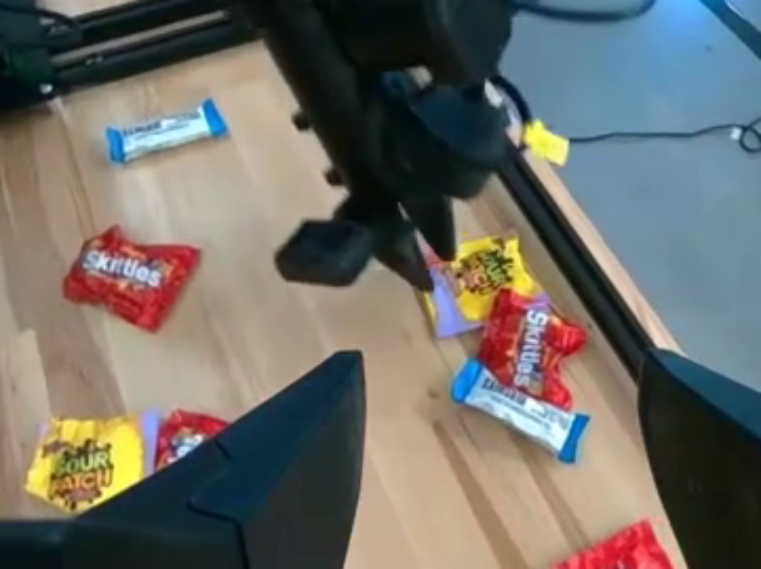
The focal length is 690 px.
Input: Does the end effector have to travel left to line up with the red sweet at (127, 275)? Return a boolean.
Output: True
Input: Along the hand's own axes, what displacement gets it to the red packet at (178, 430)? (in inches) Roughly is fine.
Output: Left 7in, down 8in and forward 11in.
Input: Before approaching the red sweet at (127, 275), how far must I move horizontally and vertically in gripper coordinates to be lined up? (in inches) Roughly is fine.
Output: Left 9in and down 5in.
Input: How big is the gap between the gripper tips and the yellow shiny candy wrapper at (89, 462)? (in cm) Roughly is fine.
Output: About 40cm.
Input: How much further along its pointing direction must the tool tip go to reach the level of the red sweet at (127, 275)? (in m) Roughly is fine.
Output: About 0.35m.
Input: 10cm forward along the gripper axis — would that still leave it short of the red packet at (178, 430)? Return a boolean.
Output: True
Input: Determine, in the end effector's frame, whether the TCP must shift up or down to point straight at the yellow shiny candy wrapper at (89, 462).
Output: Down.
